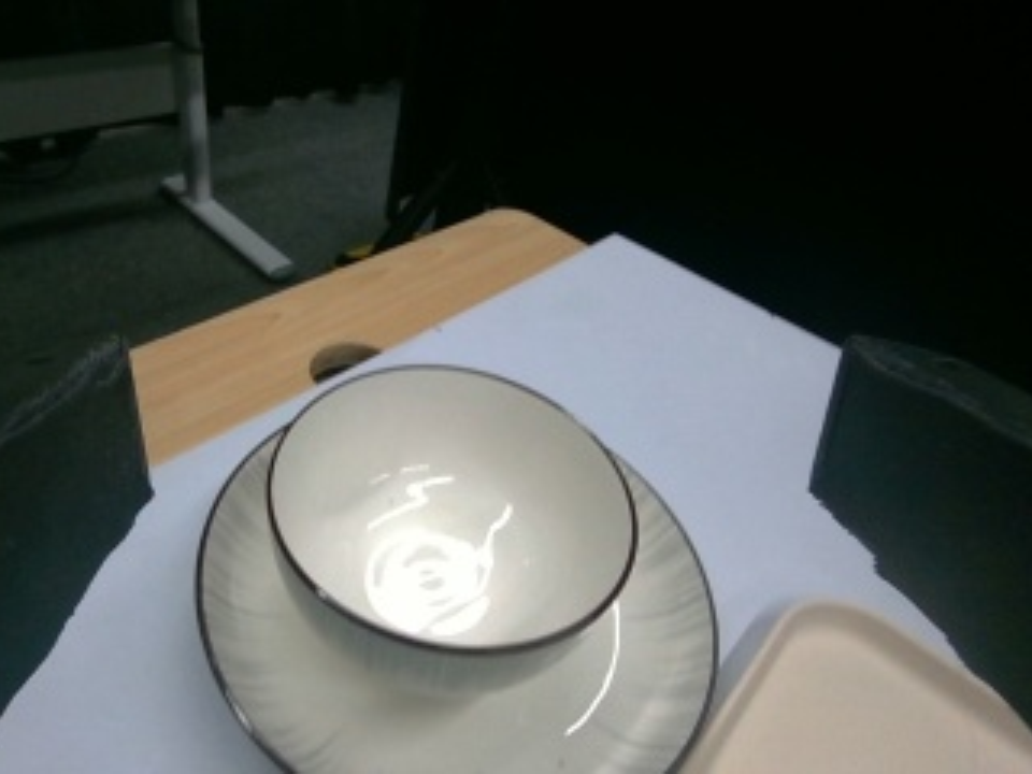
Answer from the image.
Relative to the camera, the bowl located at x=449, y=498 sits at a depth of 11 inches.
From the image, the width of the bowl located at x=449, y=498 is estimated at 4 inches.
